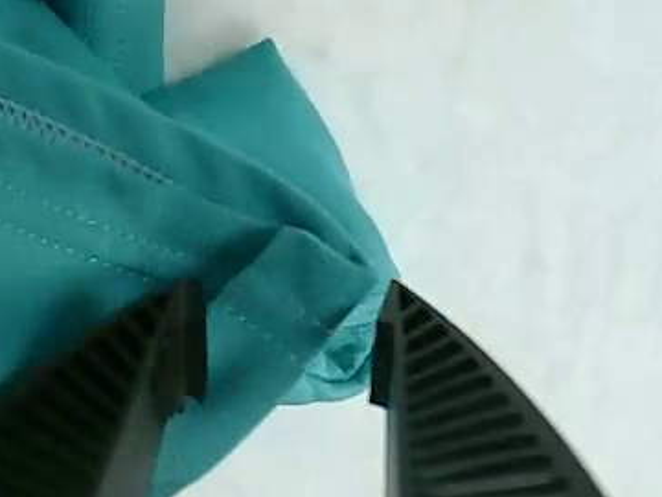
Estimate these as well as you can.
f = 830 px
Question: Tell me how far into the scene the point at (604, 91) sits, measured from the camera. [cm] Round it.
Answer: The depth is 19 centimeters.

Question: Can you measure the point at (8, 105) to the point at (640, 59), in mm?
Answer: 134 millimeters

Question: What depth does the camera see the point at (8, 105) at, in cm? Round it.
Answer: The point at (8, 105) sits about 13 centimeters away.

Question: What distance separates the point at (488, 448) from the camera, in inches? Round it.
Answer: It's about 4 inches away.

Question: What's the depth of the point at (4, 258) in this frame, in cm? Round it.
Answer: The camera is 14 centimeters from the point at (4, 258).

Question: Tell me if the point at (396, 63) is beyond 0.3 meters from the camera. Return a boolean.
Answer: false

